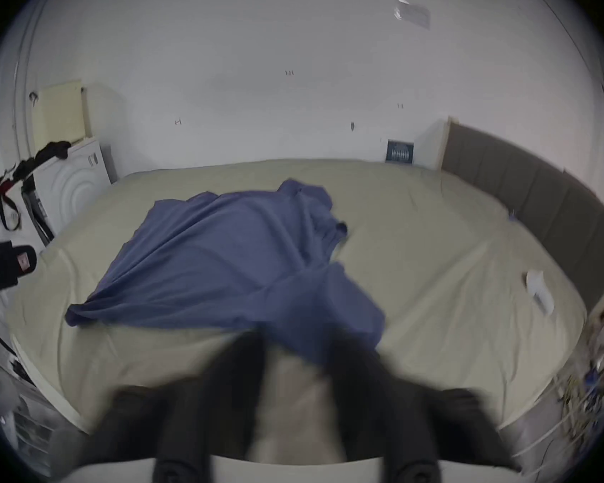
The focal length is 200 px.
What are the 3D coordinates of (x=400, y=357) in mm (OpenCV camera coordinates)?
(139, 165, 235)

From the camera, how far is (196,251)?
0.39 m

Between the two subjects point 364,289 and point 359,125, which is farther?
point 359,125

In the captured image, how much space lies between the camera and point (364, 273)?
1.197ft

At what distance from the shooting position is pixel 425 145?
100.3cm

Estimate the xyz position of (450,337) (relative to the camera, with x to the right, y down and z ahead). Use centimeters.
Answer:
(23.9, 15.7, 24.7)

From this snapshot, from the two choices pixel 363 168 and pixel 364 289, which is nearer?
pixel 364 289

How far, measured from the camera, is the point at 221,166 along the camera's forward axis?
929 mm

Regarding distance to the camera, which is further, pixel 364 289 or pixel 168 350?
pixel 364 289

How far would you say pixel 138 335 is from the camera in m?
0.24

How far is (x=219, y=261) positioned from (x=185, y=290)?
0.09 metres

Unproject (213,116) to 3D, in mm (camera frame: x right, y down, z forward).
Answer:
(-474, -671, 888)

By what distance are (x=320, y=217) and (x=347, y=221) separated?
0.08m

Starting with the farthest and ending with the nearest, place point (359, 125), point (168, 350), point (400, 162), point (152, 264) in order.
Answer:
point (400, 162)
point (359, 125)
point (152, 264)
point (168, 350)

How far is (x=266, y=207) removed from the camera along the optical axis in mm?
514

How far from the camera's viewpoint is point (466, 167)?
762 millimetres

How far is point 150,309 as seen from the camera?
27.0 centimetres

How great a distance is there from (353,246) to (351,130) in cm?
83.4

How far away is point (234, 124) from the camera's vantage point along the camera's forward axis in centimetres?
92.6

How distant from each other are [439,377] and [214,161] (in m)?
1.27

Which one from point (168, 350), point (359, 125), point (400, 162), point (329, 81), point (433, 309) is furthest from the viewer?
point (400, 162)

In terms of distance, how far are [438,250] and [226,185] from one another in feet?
2.30

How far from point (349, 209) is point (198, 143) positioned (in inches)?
37.79
